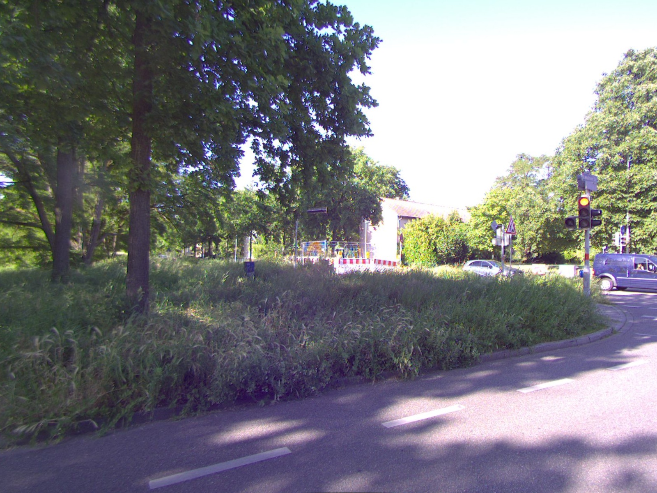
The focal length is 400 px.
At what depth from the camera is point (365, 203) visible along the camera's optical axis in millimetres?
31874

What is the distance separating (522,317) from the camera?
7228 mm

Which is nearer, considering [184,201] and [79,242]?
[79,242]

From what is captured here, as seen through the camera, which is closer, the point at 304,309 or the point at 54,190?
the point at 304,309

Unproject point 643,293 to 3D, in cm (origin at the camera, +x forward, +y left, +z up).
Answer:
(1592, -1300, -185)

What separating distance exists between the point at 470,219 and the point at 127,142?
39.5 metres

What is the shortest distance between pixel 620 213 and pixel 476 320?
28764 mm

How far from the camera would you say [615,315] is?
33.4ft

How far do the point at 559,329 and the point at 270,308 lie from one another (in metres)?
5.33

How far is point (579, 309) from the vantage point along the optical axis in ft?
27.6

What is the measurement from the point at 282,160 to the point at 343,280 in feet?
9.15

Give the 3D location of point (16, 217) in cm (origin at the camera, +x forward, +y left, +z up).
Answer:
(1907, 1399, 125)

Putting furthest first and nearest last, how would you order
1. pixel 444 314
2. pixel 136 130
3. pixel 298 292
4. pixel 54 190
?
pixel 54 190
pixel 298 292
pixel 444 314
pixel 136 130

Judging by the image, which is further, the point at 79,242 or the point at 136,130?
the point at 79,242

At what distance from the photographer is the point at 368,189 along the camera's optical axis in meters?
32.7

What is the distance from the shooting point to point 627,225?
90.4 feet

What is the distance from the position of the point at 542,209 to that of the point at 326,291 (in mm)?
28141

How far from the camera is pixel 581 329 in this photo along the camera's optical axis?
7622 millimetres

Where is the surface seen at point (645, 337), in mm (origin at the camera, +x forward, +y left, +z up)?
(7293, -6000, -1660)

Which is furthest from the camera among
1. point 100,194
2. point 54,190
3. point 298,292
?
point 100,194

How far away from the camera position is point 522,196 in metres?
32.2

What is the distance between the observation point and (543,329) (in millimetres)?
7050

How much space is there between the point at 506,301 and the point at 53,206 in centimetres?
1267
